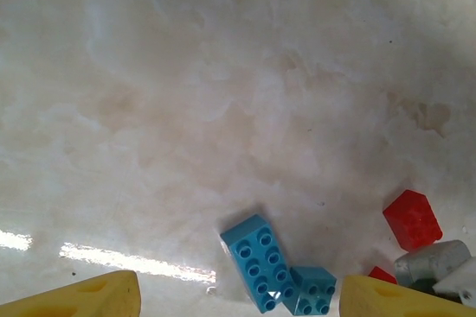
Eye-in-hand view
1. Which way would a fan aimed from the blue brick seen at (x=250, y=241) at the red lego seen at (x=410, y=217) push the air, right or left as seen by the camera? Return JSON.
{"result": "right"}
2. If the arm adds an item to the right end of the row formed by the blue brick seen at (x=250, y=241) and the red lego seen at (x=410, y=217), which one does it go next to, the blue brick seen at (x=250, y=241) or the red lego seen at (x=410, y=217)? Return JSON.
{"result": "the red lego"}
